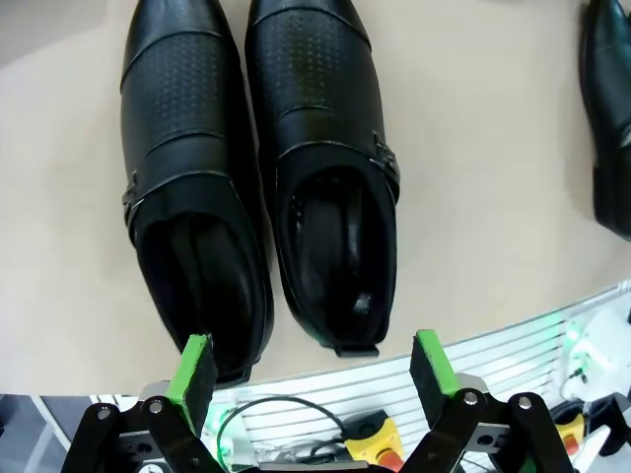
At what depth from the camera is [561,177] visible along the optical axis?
0.979ft

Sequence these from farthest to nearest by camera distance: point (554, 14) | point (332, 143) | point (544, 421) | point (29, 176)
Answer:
1. point (554, 14)
2. point (29, 176)
3. point (332, 143)
4. point (544, 421)

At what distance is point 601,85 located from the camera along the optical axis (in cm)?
24.8

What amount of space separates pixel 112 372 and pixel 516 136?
43.3 cm

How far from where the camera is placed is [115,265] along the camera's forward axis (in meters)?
0.26

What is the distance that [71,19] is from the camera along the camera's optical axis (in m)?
0.20

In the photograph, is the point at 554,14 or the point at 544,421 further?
the point at 554,14

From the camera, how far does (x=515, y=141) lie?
280 mm

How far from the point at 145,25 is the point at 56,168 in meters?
0.14

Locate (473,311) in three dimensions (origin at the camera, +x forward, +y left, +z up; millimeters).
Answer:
(323, -156, -69)

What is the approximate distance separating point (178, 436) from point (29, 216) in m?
0.27

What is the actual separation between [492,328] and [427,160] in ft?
0.63

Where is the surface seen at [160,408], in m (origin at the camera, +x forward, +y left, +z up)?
(0.090, 0.045, -0.049)

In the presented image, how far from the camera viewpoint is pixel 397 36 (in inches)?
9.51

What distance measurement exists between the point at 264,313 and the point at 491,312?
0.820ft

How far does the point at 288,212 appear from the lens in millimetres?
170

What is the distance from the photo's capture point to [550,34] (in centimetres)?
25.4

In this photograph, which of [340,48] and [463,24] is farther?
[463,24]

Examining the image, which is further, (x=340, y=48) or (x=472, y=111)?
(x=472, y=111)

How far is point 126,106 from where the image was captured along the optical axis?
18.7 cm

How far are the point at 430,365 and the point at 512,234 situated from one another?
0.25 metres

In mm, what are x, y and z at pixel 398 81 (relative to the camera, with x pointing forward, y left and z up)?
(252, -65, 124)

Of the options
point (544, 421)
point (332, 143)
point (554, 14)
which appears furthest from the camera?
point (554, 14)
